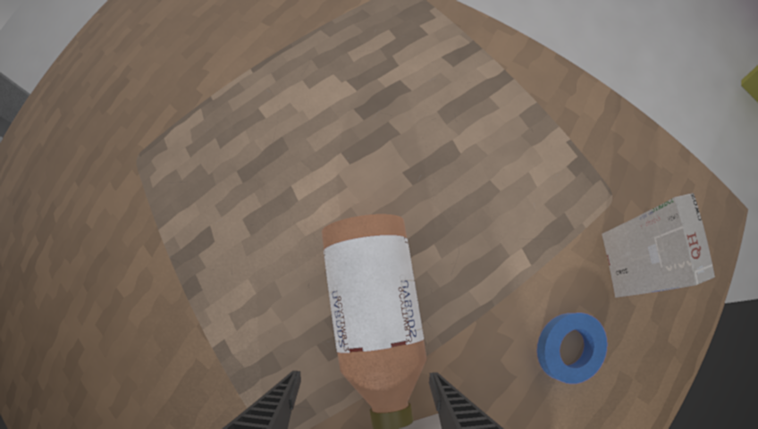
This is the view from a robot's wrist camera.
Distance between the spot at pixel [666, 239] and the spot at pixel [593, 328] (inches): 4 inches
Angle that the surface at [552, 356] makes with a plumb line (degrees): 90°
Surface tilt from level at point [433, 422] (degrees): 90°
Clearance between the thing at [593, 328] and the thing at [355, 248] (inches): 4 inches
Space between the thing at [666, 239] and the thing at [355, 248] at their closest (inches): 7 inches
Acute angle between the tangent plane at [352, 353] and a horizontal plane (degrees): 32°
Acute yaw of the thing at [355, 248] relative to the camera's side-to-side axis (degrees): 81°
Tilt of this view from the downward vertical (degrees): 16°
